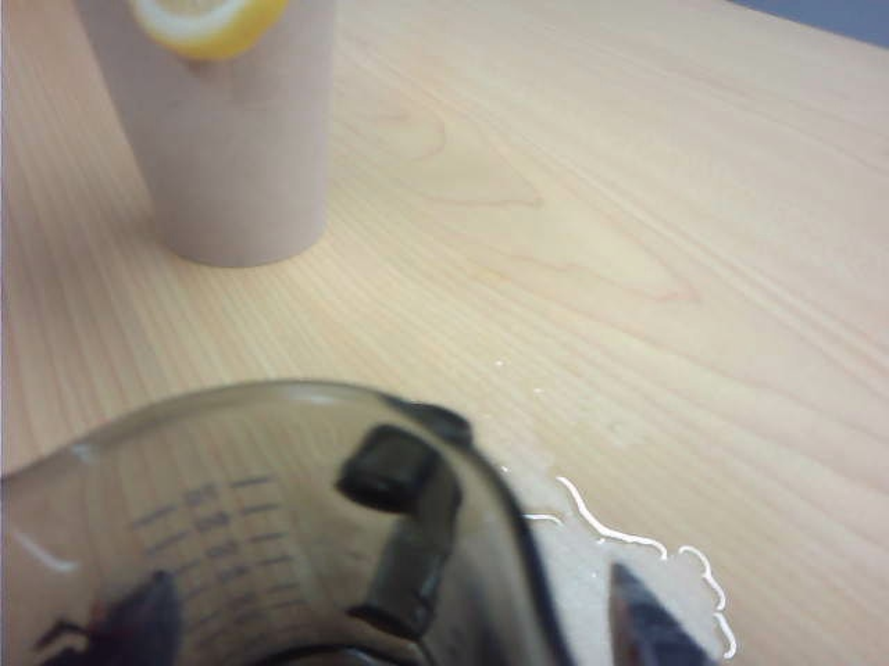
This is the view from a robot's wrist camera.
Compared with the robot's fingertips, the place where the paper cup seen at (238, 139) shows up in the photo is higher.
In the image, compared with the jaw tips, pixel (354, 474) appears higher.
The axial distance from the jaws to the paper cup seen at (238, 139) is 10.6 cm.
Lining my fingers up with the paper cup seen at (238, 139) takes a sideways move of 5.0 cm left.
